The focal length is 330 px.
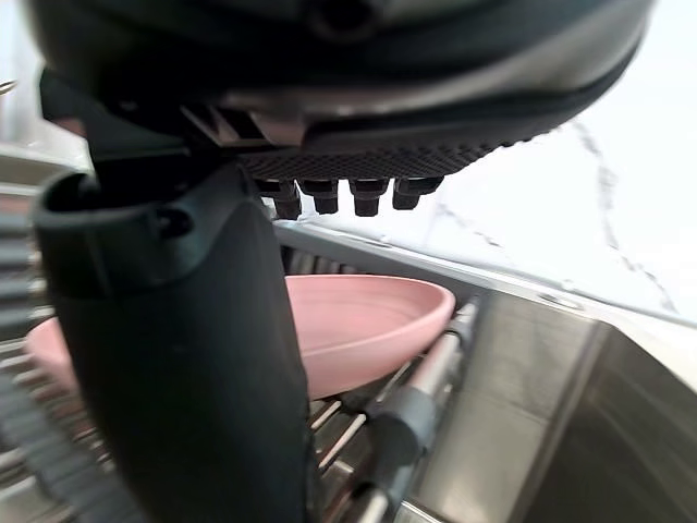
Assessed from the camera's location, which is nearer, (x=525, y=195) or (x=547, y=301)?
(x=547, y=301)

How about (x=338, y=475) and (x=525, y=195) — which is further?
(x=525, y=195)

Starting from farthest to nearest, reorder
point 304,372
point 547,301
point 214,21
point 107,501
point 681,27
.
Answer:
point 681,27, point 547,301, point 107,501, point 304,372, point 214,21

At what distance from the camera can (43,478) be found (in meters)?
0.127

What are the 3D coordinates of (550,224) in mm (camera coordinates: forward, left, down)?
(338, -203, -45)

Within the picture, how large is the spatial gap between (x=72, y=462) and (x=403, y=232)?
0.347 meters

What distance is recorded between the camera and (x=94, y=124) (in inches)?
1.82

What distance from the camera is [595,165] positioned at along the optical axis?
31.8 cm

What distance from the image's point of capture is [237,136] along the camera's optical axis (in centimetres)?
5.3

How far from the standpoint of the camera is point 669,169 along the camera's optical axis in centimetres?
29.5

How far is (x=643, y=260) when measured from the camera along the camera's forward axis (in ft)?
1.008

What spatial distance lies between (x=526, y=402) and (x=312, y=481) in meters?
0.192

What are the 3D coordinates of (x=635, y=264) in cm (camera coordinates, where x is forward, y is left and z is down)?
(31.0, -26.8, -0.4)

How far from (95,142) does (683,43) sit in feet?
1.481

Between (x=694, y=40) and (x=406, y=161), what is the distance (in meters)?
0.407

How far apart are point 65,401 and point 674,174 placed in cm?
47.1

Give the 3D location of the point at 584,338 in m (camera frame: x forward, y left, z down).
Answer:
(0.203, -0.143, 0.043)

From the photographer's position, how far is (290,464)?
62mm

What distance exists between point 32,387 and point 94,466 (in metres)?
0.046

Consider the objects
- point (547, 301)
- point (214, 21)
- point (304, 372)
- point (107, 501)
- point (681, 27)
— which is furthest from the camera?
point (681, 27)

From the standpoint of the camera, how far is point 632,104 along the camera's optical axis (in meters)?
0.303

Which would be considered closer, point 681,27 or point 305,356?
point 305,356

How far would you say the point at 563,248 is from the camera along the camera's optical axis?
334 mm
